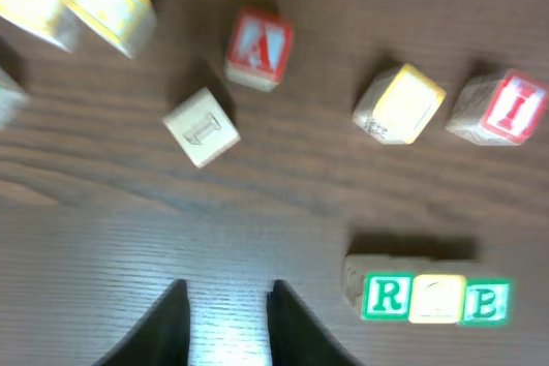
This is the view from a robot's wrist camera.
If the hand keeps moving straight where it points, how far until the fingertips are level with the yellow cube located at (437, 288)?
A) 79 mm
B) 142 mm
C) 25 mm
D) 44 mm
A) 79 mm

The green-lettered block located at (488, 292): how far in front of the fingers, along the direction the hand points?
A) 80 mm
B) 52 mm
A) 80 mm

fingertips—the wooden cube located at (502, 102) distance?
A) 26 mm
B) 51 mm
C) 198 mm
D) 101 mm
C) 198 mm

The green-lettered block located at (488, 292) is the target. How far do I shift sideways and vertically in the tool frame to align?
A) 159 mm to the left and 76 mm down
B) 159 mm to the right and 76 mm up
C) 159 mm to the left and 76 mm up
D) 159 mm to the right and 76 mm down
D) 159 mm to the right and 76 mm down

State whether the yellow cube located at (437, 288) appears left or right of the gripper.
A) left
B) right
B) right

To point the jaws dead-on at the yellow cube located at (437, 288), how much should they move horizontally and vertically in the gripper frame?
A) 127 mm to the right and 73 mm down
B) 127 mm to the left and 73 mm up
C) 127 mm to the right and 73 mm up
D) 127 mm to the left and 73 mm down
A) 127 mm to the right and 73 mm down

